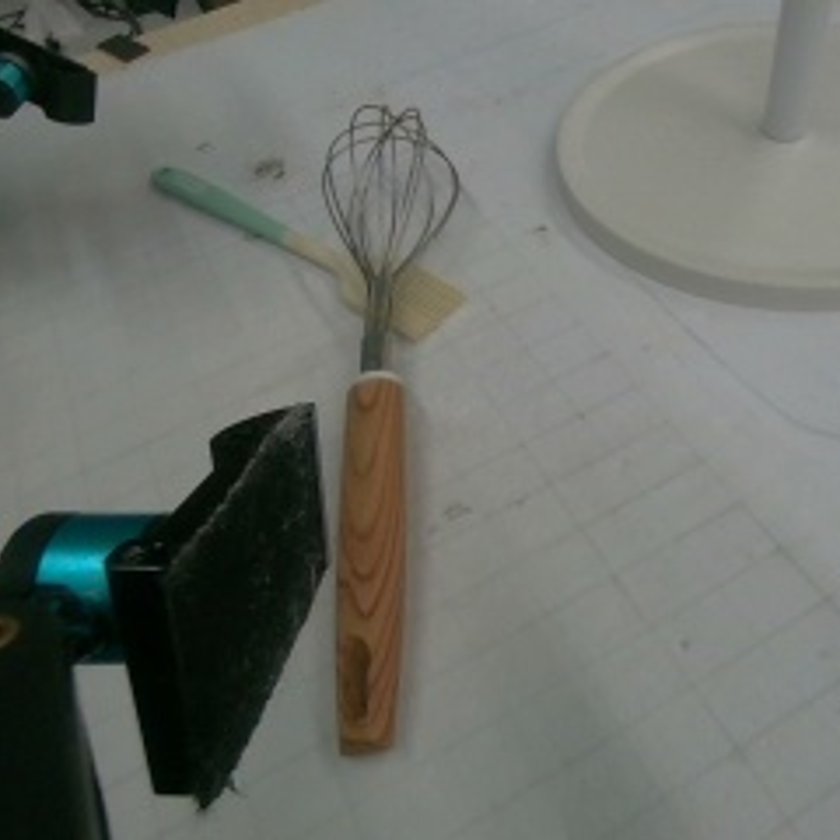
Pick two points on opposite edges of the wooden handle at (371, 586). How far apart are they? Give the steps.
Real size ≈ 11.9 cm
Edge pixels: (371, 376), (371, 750)
Apparent size = 750 - 376 = 374 px
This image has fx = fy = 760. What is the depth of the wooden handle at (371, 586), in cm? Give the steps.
Depth = focal length × real size / apparent size = 760 × 11.9 / 374 = 24.2 cm
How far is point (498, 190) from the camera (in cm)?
35.9
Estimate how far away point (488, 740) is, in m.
0.21
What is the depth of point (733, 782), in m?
0.19
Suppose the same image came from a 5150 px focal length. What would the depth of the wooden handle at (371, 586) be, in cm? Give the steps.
Depth = focal length × real size / apparent size = 5150 × 11.9 / 374 = 163.9 cm
